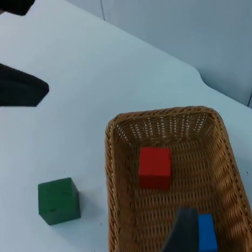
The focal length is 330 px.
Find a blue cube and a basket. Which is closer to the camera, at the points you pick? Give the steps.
Blue cube: pixel (205, 242), depth ≈ 43.8 cm
Basket: pixel (111, 163), depth ≈ 50.1 cm
Depths: 43.8 < 50.1
Closer: blue cube
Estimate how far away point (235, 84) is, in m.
0.675
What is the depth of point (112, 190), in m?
0.475
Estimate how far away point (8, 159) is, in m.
0.577
